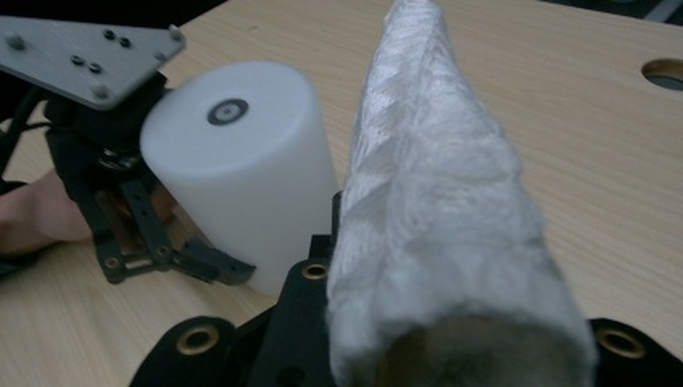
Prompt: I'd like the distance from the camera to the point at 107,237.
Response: around 17.2 cm

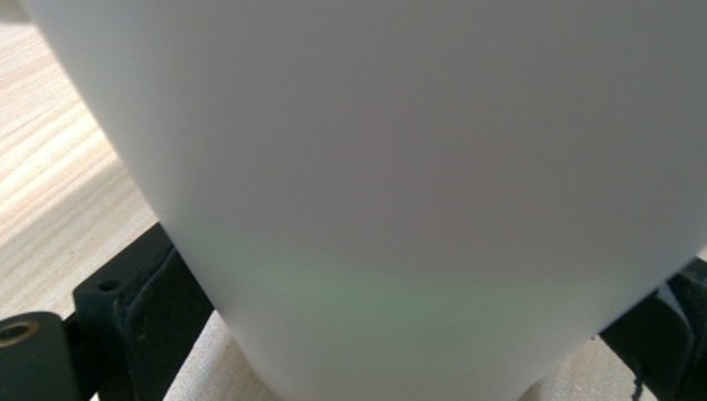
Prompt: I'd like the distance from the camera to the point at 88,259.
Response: around 13.4 cm

